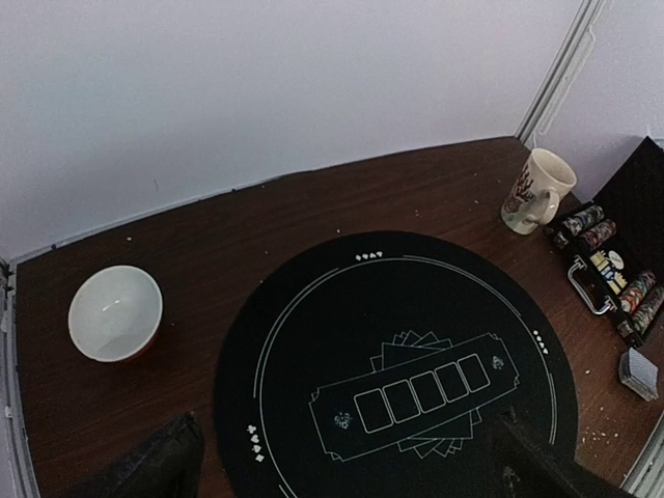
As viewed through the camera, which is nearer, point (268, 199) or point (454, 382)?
point (454, 382)

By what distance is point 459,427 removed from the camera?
0.365 meters

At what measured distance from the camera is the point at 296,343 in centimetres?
39.6

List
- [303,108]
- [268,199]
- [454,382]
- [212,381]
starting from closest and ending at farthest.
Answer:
1. [212,381]
2. [454,382]
3. [303,108]
4. [268,199]

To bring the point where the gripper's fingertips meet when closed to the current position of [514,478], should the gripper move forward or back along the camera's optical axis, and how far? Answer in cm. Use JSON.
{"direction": "back", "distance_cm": 1.7}

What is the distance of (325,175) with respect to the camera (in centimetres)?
57.9

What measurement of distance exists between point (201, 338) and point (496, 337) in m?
0.384

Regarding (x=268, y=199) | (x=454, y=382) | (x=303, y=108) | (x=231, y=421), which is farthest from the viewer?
(x=268, y=199)

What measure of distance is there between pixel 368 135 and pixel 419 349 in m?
0.381

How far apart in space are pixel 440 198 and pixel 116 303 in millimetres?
528

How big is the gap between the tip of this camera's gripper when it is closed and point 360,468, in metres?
0.286

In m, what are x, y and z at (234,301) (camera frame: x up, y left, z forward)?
(-0.052, 0.132, 0.417)

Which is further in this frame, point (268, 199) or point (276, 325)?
point (268, 199)

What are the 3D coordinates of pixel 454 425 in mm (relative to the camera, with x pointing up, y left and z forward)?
(-195, -133, 365)

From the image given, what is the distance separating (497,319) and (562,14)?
26.93 inches

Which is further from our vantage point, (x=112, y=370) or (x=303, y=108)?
(x=303, y=108)

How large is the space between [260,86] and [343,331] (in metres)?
0.339

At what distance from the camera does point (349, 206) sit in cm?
54.3

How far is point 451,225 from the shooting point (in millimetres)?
560

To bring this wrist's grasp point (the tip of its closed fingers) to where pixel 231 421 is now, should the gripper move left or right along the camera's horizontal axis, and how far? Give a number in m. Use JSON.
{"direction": "left", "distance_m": 0.118}

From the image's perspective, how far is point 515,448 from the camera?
0.075 metres

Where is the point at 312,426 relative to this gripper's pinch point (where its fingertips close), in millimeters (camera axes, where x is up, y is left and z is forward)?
(-126, 32, 250)

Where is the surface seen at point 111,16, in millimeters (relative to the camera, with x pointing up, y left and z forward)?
(256, 242, 250)

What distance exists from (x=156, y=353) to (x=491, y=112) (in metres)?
0.801

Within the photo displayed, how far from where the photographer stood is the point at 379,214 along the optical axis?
1.788 ft

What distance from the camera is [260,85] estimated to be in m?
0.422

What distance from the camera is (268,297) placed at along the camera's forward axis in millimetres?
426
